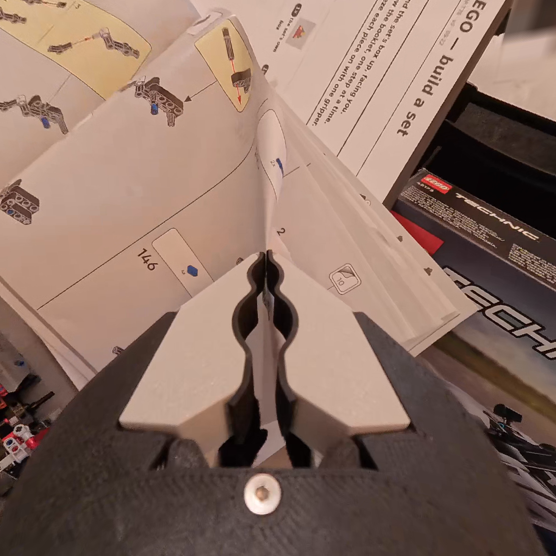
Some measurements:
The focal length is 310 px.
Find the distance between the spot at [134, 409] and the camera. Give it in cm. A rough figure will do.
Close to 6 cm.
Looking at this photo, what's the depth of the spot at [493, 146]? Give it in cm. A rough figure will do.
The camera is 67 cm from the spot at [493, 146].
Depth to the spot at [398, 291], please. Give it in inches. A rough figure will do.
The depth is 8 in.
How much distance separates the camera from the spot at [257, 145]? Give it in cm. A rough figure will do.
Roughly 17 cm.
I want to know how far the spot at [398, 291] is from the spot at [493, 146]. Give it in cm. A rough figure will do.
Somewhere around 67 cm.
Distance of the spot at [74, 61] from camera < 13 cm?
No
